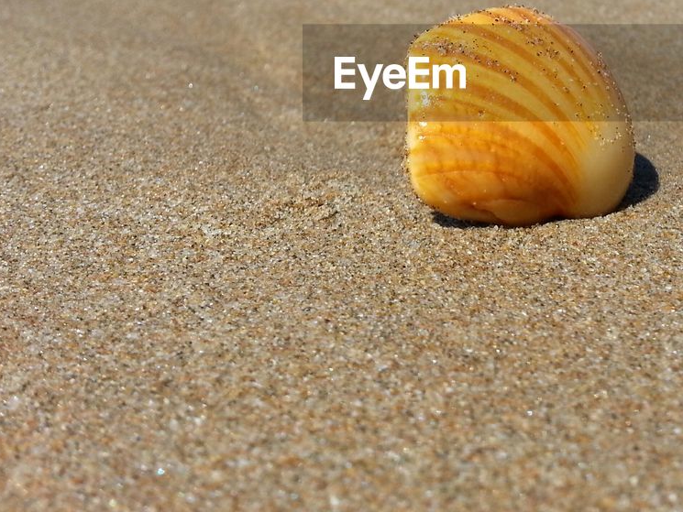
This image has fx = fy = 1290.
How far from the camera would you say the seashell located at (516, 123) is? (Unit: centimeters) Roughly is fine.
~18cm
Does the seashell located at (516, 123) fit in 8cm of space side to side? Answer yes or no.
yes
